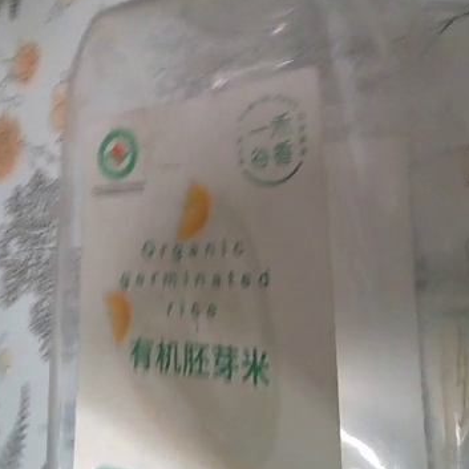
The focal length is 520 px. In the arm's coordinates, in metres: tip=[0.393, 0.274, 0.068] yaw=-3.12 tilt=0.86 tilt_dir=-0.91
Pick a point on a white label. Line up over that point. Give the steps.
White label: pixel (209, 366)
Going straight down, the gripper lands at: (229, 360)
Offset right in the image ≈ -0.004 m
Offset up in the image ≈ -0.002 m
Image right, in the arm's axes = (cos(yaw), sin(yaw)) = (cos(-3.12), sin(-3.12)) = (-1.000, -0.022)
Image up, in the arm's axes = (-sin(yaw), cos(yaw)) = (0.022, -1.000)
Move = offset right · image right + offset up · image up = -0.004 · (-1.000, -0.022) + (-0.002) · (0.022, -1.000) = (0.004, 0.002) m
Target = tip + move = (0.393, 0.274) + (0.004, 0.002) = (0.397, 0.276) m
Distance to move = √(0.004² + 0.002²) = 0.004 m
Already lined up (within 0.02 m)? 0.004 < 0.02, so yes
